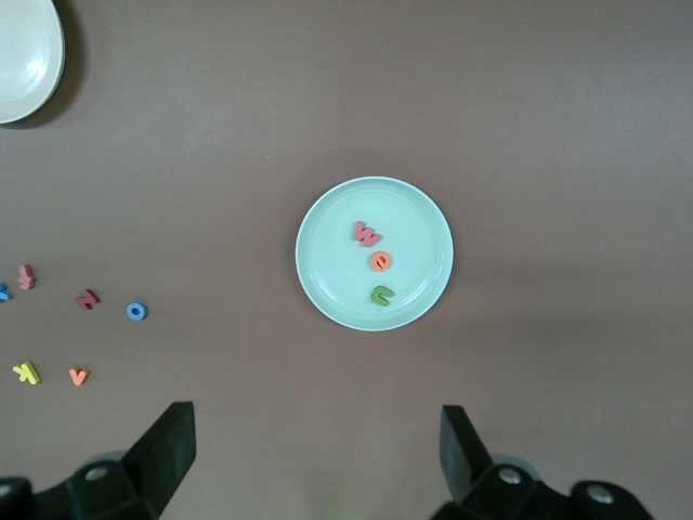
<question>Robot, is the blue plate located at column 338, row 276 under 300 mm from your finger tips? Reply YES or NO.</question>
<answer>NO</answer>
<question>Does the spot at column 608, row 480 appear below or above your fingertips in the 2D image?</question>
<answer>below</answer>
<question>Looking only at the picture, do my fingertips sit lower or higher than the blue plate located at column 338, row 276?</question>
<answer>lower</answer>
